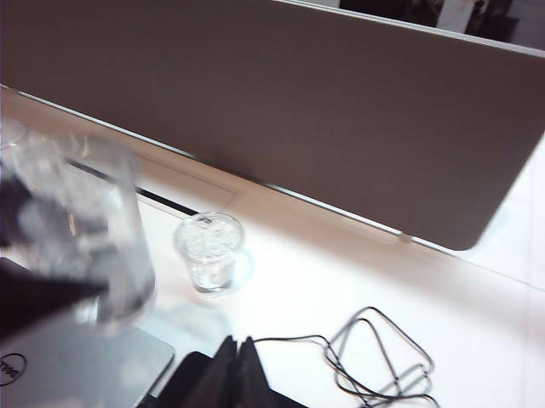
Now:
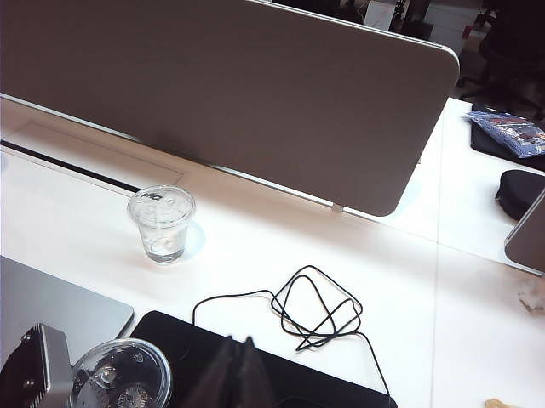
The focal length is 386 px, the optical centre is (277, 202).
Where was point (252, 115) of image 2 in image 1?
[310, 134]
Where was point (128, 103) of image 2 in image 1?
[183, 120]
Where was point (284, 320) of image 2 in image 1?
[339, 373]
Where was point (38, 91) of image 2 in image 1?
[100, 107]
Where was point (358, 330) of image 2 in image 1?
[427, 392]
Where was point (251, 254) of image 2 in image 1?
[304, 289]
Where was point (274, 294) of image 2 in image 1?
[328, 341]
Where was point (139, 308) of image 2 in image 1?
[180, 348]
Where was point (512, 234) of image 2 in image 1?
out of view
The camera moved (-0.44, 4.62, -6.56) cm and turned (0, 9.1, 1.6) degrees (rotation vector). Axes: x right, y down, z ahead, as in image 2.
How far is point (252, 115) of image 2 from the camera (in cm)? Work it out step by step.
In image 1: (310, 134)
Lens distortion: small
With the camera's turn undone = (310, 134) rotated by (0, -9.1, -1.6) degrees = (247, 134)
Shift in y = 134 - 115 = 19 px
Pixels from centre = 134 - 202 = -68 px
Depth = (focal length * move down - pixels from centre * move ahead) / shift = (386 * 4.62 - (-68) * (-6.56)) / 19 = (1783.32 - 446.08) / 19 = 1337.24 / 19 = 70.4 cm
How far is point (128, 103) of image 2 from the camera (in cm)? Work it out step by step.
In image 1: (183, 120)
Lens distortion: small
With the camera's turn undone = (183, 120) rotated by (0, -9.1, -1.6) degrees = (112, 119)
Shift in x = 112 - 128 = -16 px
Pixels from centre = 112 - 277 = -165 px
Depth = (focal length * move right - pixels from centre * move ahead) / shift = (386 * (-0.44) - (-165) * (-6.56)) / (-16) = (-169.84 - 1082.4) / (-16) = -1252.24 / (-16) = 78.3 cm
